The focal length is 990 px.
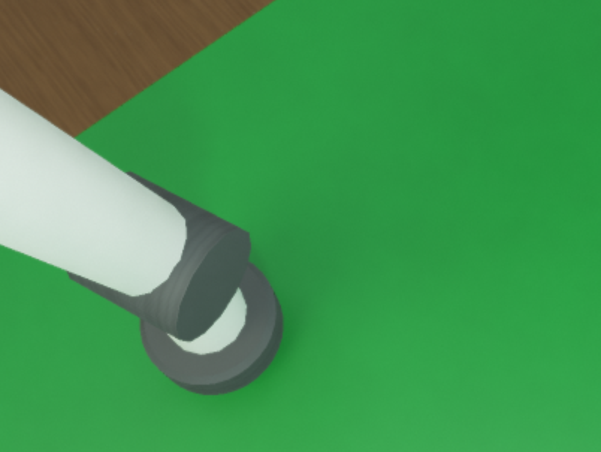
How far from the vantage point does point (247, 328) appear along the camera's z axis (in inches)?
23.98

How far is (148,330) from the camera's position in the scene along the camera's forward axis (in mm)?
618

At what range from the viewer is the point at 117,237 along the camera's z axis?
1.393ft

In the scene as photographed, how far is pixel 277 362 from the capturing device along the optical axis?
0.63 metres

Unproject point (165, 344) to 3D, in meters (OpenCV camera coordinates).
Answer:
(-0.080, 0.070, 0.613)

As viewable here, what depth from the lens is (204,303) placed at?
1.676 feet

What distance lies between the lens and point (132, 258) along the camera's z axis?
1.463 feet

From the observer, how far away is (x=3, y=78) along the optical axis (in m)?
1.55

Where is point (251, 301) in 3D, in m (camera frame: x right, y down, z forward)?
(-0.029, 0.045, 0.615)

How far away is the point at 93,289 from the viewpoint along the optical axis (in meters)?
0.52

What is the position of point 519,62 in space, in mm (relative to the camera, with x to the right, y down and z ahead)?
(155, -116, 689)

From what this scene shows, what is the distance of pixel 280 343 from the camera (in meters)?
0.63

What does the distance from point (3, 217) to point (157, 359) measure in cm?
26.8

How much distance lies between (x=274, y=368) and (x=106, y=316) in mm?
117
